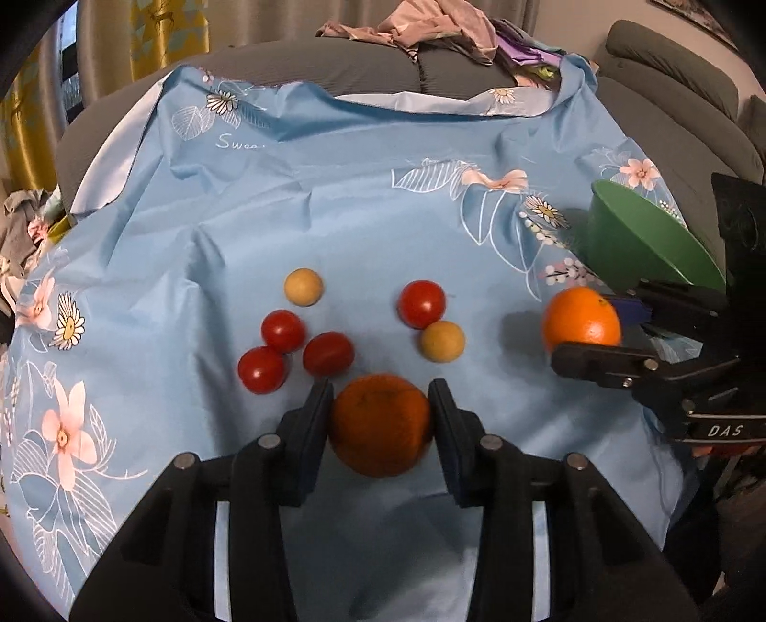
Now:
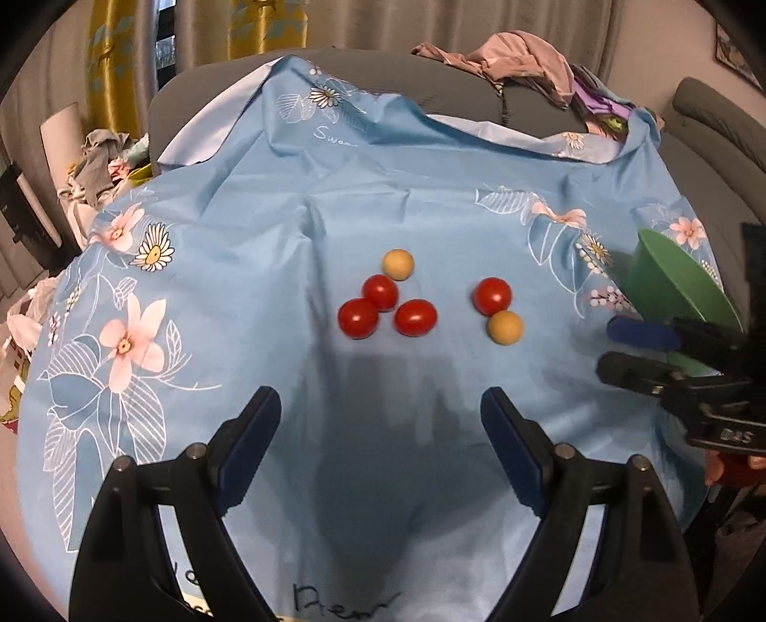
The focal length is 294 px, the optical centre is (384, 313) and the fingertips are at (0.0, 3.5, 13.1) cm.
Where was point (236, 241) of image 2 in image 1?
[133, 299]
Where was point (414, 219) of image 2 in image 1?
[323, 222]
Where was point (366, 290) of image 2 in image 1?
[265, 332]
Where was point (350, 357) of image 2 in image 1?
[260, 417]
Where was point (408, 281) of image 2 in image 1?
[318, 304]
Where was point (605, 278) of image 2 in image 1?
[561, 248]
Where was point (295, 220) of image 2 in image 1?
[182, 262]
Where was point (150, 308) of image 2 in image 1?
[73, 393]
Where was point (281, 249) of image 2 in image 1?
[171, 302]
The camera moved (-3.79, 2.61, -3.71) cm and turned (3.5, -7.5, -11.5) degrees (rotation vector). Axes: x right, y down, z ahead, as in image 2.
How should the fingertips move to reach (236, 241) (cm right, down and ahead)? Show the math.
In image 1: (133, 299)
Lens distortion: too large to triangulate
Estimated depth: about 22.7 cm
Right of the camera: about -12.9 cm
Down from the camera: about -6.3 cm
From the fingertips = (right, down, depth) - fingertips = (-12.9, -6.3, 22.7) - (0.0, 3.5, 13.1) = (-12.9, -9.8, 9.6) cm
Between the fingers? no
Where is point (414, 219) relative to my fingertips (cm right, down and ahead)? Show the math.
In image 1: (323, 222)
Lens distortion: too large to triangulate
Estimated depth: about 29.7 cm
Right of the camera: about 3.2 cm
Down from the camera: about -9.8 cm
From the fingertips = (right, down, depth) - fingertips = (3.2, -9.8, 29.7) - (0.0, 3.5, 13.1) = (3.2, -13.3, 16.6) cm
Between the fingers? no
